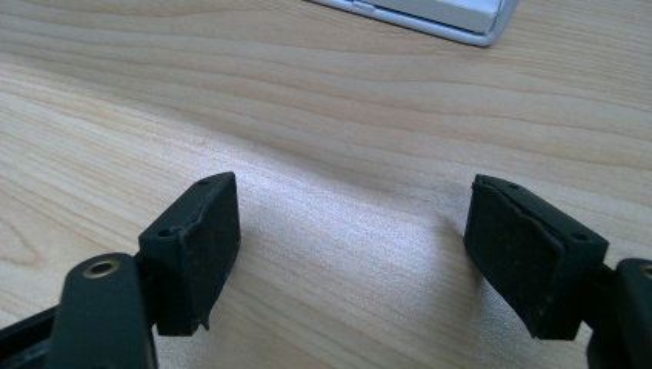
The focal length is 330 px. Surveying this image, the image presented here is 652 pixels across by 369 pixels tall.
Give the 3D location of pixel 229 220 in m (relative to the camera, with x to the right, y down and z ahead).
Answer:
(-0.024, 0.009, 0.086)

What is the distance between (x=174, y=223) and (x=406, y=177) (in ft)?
0.257

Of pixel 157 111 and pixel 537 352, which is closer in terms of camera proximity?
pixel 537 352

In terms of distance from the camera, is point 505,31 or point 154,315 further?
point 505,31

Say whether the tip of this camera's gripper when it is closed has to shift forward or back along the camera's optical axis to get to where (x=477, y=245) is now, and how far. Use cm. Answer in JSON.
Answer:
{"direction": "back", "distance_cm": 2.5}

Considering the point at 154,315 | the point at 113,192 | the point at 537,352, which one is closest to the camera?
the point at 154,315

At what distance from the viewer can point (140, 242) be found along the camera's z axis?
2.47 inches

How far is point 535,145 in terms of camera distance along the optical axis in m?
0.124

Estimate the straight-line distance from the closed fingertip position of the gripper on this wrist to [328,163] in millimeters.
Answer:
19

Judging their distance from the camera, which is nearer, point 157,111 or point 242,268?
point 242,268

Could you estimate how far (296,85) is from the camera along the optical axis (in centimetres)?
13.7

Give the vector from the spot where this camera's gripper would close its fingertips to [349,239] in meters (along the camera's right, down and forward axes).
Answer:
(-0.001, 0.009, -0.006)

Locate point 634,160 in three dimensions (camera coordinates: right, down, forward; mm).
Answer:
(114, -9, 122)

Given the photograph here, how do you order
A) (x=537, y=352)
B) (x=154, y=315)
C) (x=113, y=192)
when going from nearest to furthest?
1. (x=154, y=315)
2. (x=537, y=352)
3. (x=113, y=192)

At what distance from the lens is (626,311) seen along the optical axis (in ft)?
0.178

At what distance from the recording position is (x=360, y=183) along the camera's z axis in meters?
0.116

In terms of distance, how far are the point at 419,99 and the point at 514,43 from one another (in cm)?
5.8

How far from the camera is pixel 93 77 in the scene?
0.138 meters

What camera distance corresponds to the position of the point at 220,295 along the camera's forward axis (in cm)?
9.9

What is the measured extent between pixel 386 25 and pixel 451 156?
0.073 metres

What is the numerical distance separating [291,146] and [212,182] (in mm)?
43

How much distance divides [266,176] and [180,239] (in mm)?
57

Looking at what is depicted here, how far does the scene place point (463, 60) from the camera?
0.144 m

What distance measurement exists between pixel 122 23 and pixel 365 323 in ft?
0.547

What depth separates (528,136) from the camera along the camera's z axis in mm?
126

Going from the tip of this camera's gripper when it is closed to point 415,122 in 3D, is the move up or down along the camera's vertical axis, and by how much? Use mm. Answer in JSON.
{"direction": "up", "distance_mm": 33}

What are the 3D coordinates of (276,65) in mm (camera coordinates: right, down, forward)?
(-21, -51, 142)
